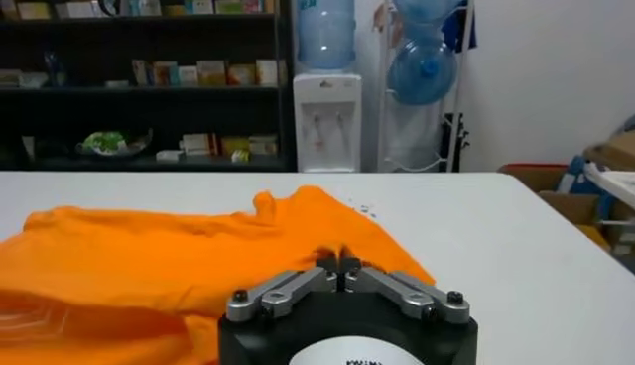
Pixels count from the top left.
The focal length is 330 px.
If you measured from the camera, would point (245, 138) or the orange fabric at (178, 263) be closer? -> orange fabric at (178, 263)
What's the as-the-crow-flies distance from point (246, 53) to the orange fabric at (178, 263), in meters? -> 1.58
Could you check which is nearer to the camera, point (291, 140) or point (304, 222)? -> point (304, 222)
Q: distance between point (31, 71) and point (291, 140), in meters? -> 1.50
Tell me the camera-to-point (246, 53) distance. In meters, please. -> 1.73
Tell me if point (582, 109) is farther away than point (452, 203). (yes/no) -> yes
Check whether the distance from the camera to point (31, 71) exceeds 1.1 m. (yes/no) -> yes
